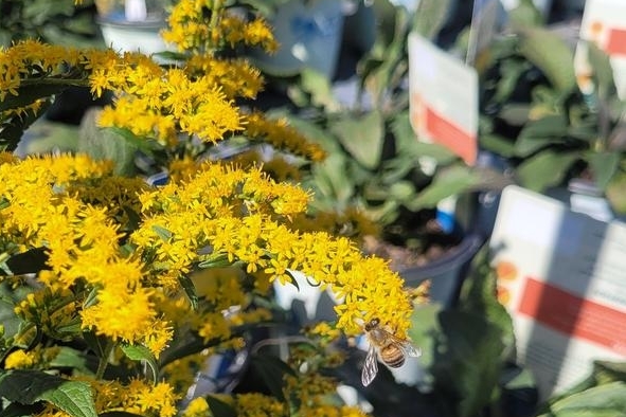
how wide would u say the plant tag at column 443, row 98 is That'd be about 60mm.
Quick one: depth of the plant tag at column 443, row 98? Approximately 1100mm.
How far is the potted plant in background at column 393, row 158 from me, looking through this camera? That's 1233mm.
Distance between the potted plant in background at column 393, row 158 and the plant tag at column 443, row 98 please Roughly 137mm in a straight line.
